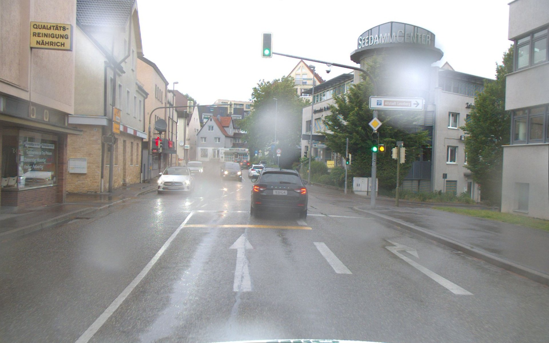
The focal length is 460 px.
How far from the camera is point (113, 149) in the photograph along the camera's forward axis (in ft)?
76.7

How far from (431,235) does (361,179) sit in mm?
27508

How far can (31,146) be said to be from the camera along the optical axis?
1440cm

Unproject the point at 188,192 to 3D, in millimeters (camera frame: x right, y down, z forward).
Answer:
(-5081, 1251, 25787)

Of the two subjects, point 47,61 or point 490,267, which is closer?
point 490,267

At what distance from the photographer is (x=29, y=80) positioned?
13.3 m

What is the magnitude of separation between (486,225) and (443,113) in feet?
112

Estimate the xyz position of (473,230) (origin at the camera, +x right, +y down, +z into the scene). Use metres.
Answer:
(4.90, 1.49, 11.66)

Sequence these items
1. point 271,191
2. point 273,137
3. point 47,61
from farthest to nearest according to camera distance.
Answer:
point 273,137
point 47,61
point 271,191

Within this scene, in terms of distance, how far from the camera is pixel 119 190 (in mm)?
25036

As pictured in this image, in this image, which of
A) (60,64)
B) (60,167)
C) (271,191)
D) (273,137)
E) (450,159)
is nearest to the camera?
(271,191)

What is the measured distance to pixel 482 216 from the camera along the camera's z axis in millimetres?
15894

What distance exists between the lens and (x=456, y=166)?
4511 cm

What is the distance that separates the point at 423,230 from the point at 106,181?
1737cm

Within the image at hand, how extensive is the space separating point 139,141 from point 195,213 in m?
20.1

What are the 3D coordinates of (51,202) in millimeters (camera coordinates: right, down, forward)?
(-8012, 1144, 16284)

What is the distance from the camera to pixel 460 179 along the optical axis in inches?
1790

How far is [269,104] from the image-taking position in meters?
69.2

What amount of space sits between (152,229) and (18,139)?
7.80 m

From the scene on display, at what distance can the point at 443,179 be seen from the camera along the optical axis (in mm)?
44972

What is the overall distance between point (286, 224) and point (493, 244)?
18.1 ft

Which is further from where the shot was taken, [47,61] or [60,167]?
[60,167]

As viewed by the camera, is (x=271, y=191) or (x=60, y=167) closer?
(x=271, y=191)
